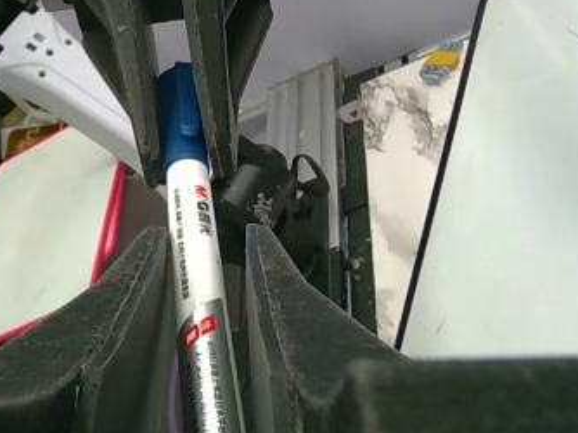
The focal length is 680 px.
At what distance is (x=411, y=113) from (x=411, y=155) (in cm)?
5.6

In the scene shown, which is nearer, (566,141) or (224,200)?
(566,141)

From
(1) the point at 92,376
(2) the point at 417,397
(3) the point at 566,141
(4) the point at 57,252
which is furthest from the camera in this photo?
(4) the point at 57,252

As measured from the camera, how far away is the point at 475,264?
452mm

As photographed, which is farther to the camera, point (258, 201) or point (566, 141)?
point (258, 201)

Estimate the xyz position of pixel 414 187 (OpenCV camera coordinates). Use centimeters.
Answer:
(11.3, -2.7, 62.8)

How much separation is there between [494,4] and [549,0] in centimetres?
3.9

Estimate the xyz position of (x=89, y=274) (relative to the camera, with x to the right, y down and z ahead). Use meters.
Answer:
(-0.235, 0.068, 0.793)

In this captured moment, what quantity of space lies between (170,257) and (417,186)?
1.669 ft

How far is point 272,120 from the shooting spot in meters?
0.808

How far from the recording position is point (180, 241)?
0.461 feet

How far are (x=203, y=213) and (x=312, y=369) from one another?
0.075m

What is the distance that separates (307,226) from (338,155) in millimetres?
109

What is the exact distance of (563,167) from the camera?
1.356ft

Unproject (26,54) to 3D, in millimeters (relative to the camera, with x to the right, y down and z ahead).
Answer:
(-199, -122, 493)

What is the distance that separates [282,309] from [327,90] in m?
0.703

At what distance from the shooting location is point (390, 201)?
25.06 inches

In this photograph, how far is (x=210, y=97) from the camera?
162mm

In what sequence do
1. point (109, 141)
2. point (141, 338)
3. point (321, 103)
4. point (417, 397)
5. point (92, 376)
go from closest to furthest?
point (417, 397)
point (92, 376)
point (141, 338)
point (109, 141)
point (321, 103)

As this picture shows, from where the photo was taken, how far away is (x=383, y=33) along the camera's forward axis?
780 millimetres

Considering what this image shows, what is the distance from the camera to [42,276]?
85.6cm

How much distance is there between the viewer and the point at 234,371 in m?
0.123
